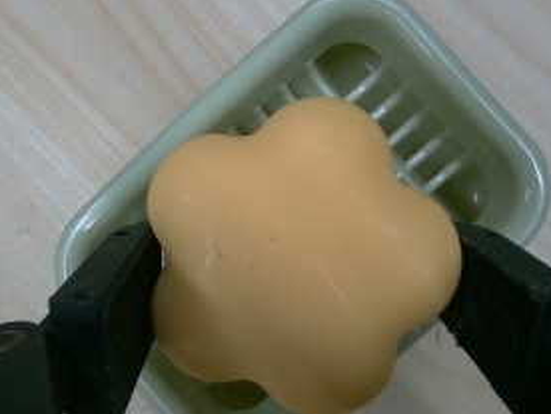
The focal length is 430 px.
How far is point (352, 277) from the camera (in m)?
0.070
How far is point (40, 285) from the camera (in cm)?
15.2
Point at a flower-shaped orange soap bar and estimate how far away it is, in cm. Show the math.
Position in the image: (312, 253)
Edges: (193, 138), (384, 383)
Size in pixels = √((384 − 193)² + (383 − 138)²) = 311 px
Physical size ≈ 5.4 cm
Depth = focal length × physical size ÷ size in pixels = 430 × 5.4 ÷ 311 = 7.5 cm
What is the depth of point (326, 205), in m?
0.071
